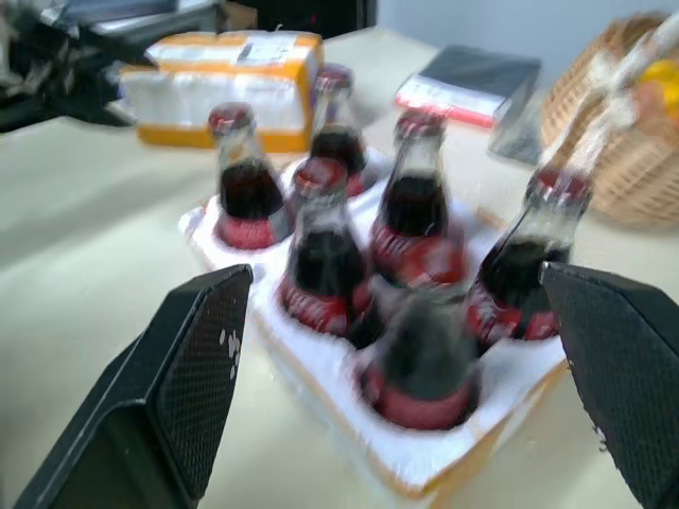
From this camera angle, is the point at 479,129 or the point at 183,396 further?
the point at 479,129

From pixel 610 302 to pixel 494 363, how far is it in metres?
0.153

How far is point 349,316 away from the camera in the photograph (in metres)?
0.252

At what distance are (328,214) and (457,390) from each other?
0.106 metres

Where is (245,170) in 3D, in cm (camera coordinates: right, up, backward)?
(-5.8, 5.6, -27.6)

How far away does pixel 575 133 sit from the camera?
37.6 cm

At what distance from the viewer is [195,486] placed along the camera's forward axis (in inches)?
2.61

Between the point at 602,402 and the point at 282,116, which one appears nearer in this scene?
the point at 602,402

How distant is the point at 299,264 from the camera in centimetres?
23.7

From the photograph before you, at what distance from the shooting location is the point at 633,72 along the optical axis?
0.342 meters

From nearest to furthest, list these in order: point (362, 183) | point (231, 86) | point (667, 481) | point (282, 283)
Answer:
point (667, 481)
point (282, 283)
point (362, 183)
point (231, 86)

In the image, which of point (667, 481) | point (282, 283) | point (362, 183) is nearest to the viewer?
point (667, 481)

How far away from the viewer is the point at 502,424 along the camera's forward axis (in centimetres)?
20.8

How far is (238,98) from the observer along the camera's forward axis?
508 millimetres

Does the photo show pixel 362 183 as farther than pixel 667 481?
Yes

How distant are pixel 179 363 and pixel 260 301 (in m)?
0.203

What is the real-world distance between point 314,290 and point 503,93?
50.9 centimetres

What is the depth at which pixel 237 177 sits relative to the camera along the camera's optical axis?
0.906ft

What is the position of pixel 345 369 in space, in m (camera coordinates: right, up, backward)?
(0.006, -0.062, -0.226)

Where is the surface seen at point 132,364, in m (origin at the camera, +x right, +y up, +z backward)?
(-0.030, -0.016, -0.062)

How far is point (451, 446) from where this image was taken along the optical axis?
190 millimetres

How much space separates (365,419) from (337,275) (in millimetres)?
77

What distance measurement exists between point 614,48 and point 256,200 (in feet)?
1.334
